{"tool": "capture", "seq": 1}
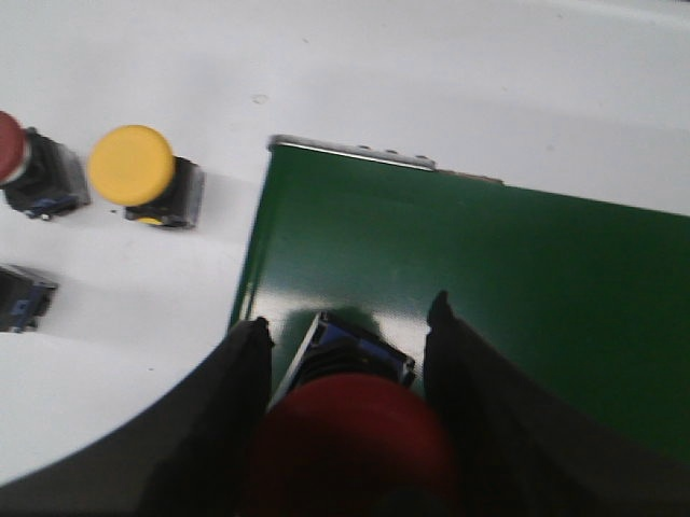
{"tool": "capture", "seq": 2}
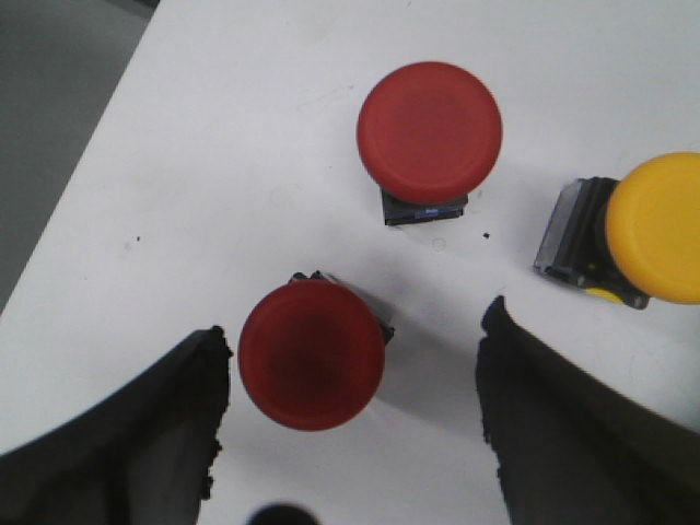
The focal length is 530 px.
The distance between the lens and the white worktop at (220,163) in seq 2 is 22.0 centimetres.
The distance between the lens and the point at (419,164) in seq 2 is 14.0 centimetres.
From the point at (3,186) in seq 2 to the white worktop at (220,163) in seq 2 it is 99.4 centimetres.
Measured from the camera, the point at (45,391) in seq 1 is 29.6 centimetres away.
